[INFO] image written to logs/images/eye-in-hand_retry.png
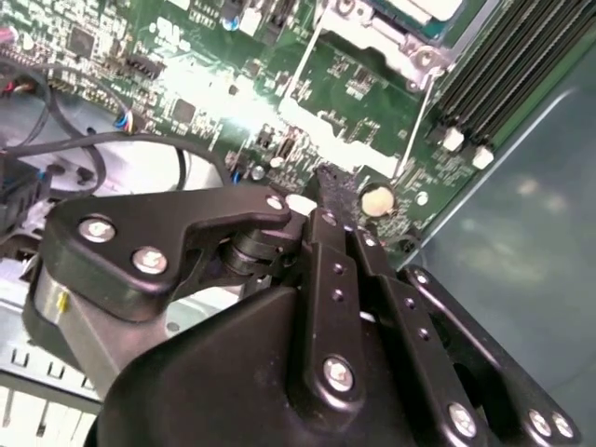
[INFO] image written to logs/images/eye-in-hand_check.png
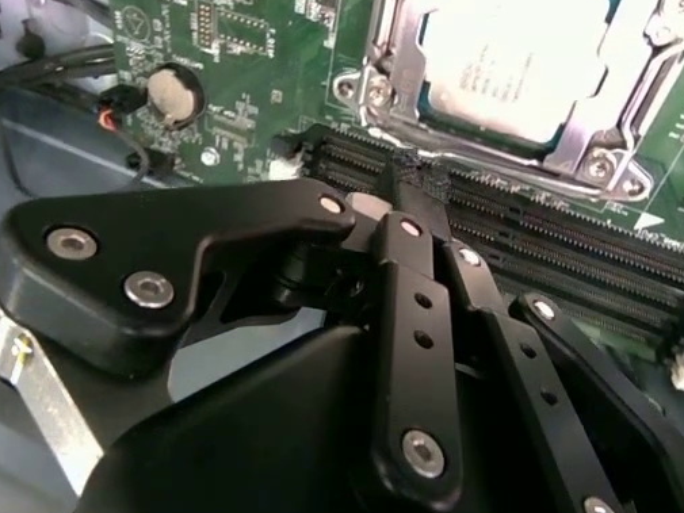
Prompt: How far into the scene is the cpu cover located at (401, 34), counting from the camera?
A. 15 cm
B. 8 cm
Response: A.

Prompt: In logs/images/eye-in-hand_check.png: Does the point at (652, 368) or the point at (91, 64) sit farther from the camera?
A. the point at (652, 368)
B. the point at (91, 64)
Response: B.

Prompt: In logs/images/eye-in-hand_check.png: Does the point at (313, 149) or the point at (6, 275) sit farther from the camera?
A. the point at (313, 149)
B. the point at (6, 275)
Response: A.

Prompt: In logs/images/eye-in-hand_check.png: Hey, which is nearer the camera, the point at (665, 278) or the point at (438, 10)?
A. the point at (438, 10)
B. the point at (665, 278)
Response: A.

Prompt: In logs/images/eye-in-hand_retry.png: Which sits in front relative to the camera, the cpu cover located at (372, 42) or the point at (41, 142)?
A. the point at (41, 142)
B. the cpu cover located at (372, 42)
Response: B.

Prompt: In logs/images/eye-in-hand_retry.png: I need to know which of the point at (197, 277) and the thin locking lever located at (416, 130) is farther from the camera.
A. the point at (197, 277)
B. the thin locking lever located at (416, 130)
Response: B.

